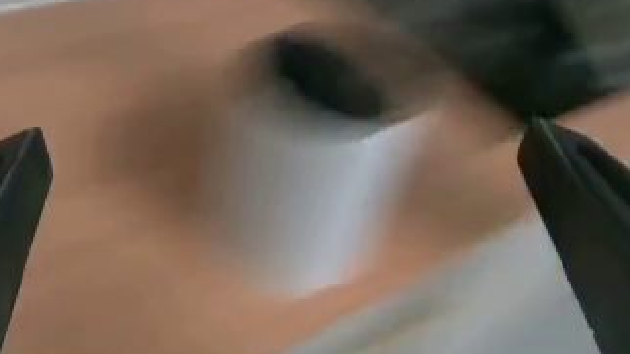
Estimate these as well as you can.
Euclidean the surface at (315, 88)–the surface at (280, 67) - 35 mm
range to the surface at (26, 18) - 811 mm
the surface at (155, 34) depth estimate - 859 mm
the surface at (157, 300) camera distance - 557 mm
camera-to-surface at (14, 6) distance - 836 mm
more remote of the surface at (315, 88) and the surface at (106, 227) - the surface at (106, 227)
